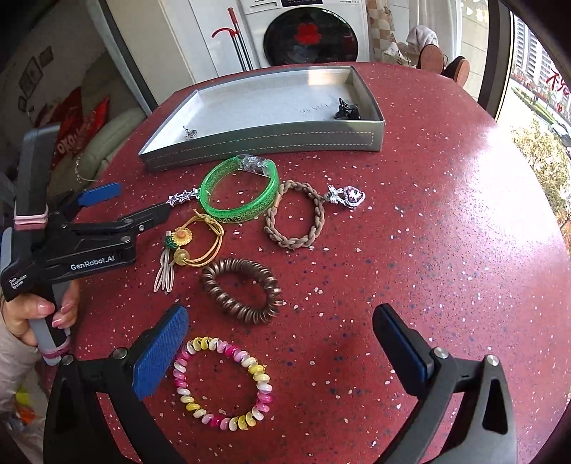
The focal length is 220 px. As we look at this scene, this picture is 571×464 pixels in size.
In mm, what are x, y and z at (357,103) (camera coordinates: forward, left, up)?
(238, -104, 188)

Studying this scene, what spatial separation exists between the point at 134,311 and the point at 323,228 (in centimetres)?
17.6

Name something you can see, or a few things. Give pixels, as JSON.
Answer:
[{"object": "braided brown hair tie", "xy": [296, 218]}]

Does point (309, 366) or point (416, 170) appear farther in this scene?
point (416, 170)

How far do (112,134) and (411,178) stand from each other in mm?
1184

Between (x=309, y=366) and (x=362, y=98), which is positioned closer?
(x=309, y=366)

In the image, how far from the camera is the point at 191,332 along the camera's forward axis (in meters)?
0.14

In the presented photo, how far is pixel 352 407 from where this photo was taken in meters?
0.10

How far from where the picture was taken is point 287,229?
0.17m

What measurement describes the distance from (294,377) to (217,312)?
0.07 metres

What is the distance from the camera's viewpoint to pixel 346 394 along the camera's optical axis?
0.10 meters

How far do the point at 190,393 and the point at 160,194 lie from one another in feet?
0.69

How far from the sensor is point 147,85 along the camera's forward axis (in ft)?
2.46

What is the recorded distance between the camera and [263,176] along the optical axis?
0.20 m

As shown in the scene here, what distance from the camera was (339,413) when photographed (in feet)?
0.32

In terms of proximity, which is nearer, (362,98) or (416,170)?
(416,170)

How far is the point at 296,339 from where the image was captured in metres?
0.13

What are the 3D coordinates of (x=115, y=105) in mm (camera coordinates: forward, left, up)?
(879, 1033, 871)
